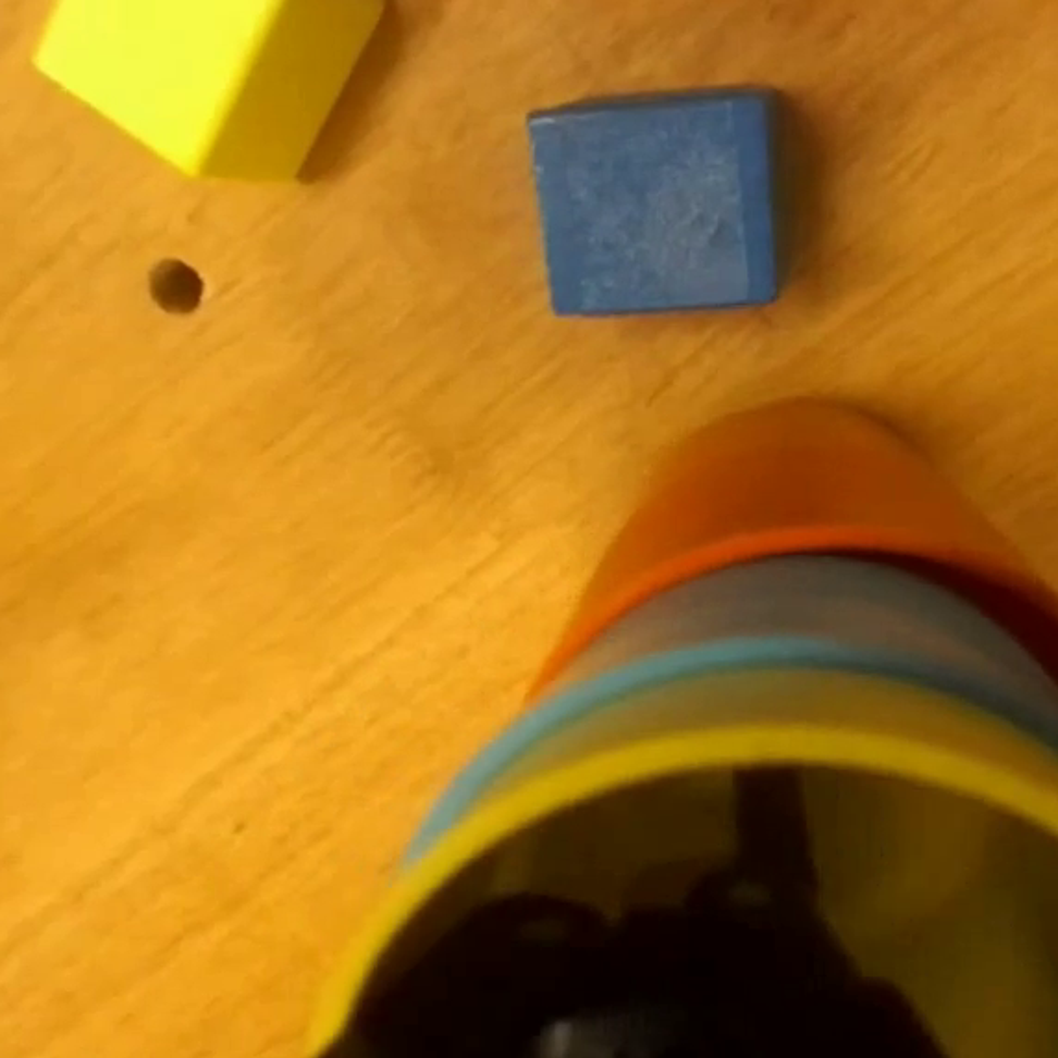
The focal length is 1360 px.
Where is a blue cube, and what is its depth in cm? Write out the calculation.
Pixel: (659, 202)
Edges: (539, 211), (777, 195)
Apparent size = √((777 − 539)² + (211 − 195)²) = 239 px
Real size ≈ 3.5 cm
Depth = focal length × real size ÷ apparent size = 1360 × 3.5 ÷ 239 = 19.9 cm
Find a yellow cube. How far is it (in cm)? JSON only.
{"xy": [219, 76], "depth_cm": 19.4}
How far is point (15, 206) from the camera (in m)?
0.24
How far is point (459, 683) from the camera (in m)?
0.26
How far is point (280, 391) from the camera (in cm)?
24.4
